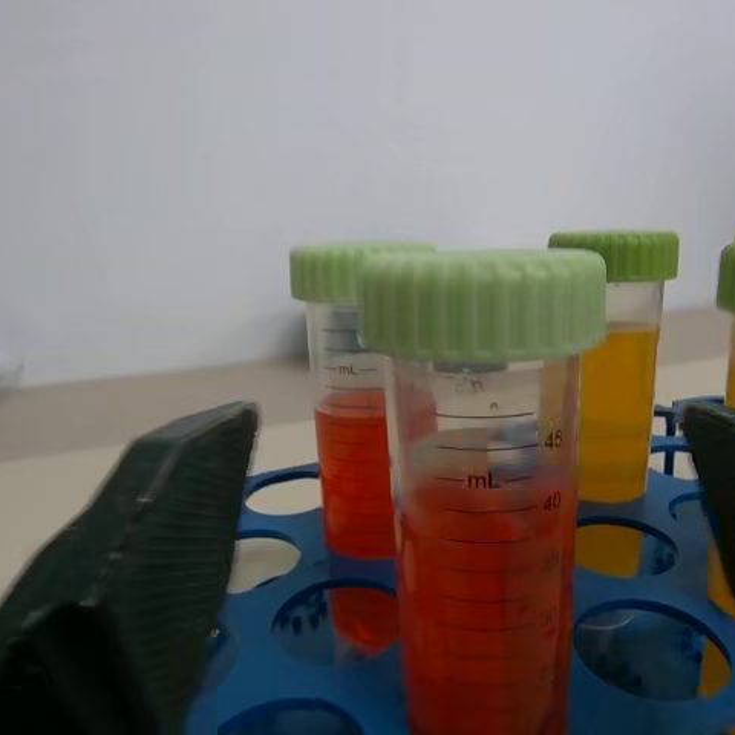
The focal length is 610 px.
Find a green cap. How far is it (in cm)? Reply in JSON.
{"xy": [493, 305], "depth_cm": 8.4}
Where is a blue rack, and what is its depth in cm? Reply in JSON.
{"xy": [276, 703], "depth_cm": 11.8}
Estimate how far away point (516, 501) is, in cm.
9.5
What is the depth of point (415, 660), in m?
0.103
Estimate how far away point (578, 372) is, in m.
0.096
